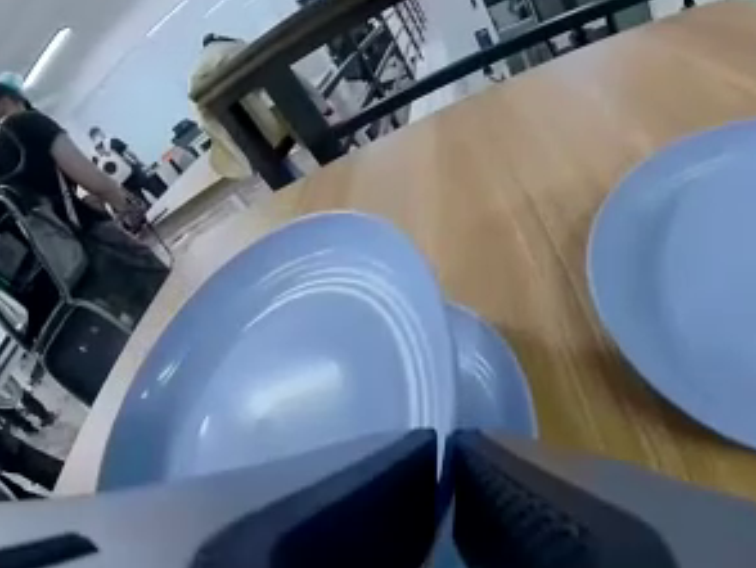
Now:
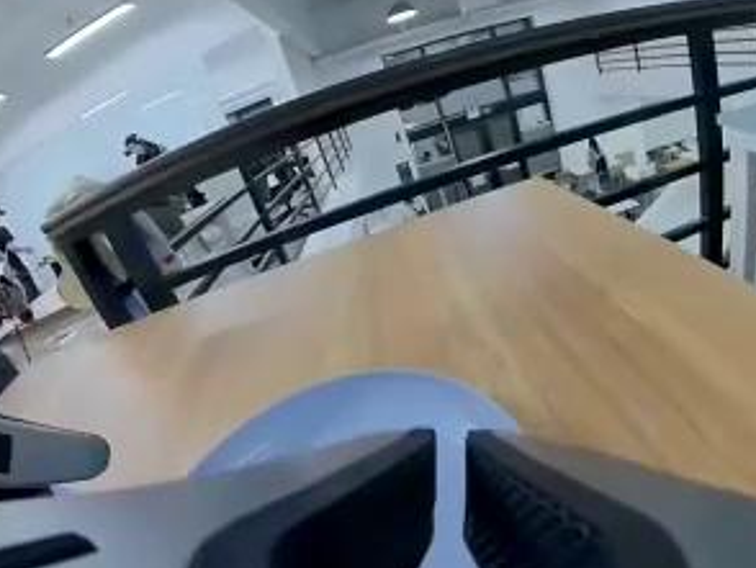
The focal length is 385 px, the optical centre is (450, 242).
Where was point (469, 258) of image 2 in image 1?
[711, 55]
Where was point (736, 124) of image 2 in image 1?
out of view
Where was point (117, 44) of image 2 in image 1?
out of view
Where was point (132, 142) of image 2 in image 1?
[211, 41]
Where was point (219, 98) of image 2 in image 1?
out of view
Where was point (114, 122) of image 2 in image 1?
[181, 32]
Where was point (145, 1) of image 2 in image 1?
out of view
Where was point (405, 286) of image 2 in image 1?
[658, 80]
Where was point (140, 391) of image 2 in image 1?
[378, 214]
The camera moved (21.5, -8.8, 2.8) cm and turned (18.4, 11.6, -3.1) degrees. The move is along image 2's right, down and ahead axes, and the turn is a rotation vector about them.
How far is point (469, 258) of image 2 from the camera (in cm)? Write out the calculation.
Same point in image 1: (711, 55)
Lens distortion: too large to triangulate
Depth: about 47.6 cm
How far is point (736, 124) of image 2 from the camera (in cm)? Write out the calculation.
Same point in image 1: out of view, so can't triangulate
Depth: about 69.6 cm
